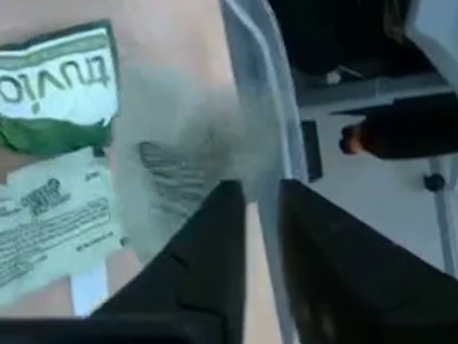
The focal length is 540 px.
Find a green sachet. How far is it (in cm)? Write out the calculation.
Position in the image: (47, 78)
Edge pixels: (39, 39), (61, 152)
Size in the image = √((61 - 39)² + (152 - 39)²) = 115 px
Physical size ≈ 3.6 cm
Distance from the camera = focal length · physical size / size in the image = 540 · 3.6 / 115 = 16.9 cm
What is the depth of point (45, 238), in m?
0.161
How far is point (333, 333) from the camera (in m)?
0.073
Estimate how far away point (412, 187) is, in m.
1.710
